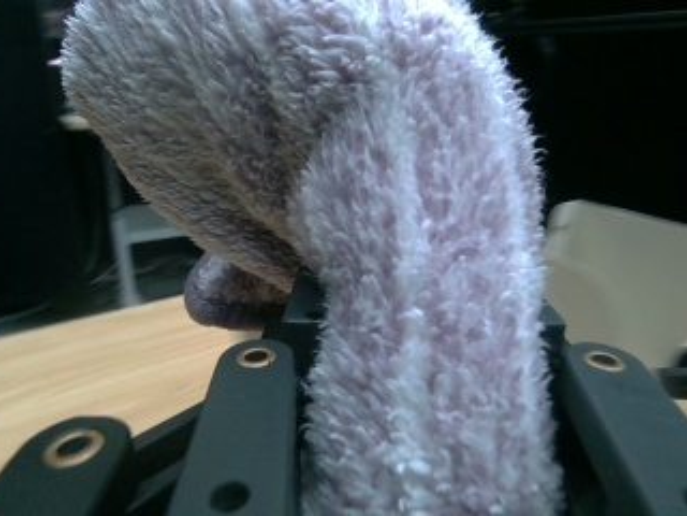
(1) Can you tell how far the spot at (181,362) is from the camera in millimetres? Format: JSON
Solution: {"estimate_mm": 445}
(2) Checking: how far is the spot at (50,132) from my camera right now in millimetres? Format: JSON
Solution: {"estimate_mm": 1380}
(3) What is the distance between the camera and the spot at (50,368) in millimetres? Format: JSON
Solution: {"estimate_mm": 429}
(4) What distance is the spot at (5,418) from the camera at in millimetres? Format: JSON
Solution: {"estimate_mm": 368}
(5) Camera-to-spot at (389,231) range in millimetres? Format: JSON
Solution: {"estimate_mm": 72}
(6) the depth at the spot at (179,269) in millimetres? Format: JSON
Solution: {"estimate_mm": 2051}
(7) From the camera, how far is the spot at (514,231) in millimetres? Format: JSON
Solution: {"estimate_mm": 72}
